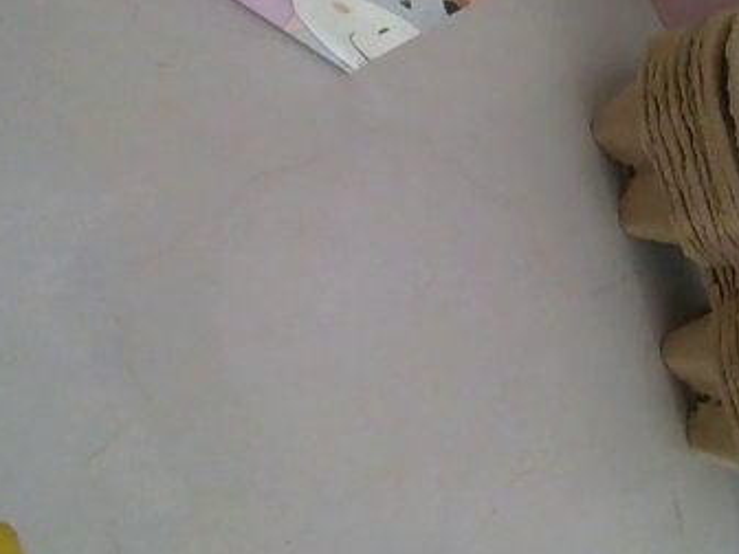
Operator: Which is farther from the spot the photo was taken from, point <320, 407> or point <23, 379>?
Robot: I'd go with point <320, 407>.
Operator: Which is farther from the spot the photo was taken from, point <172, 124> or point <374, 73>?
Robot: I'd go with point <374, 73>.
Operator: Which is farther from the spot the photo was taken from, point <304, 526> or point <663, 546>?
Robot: I'd go with point <663, 546>.
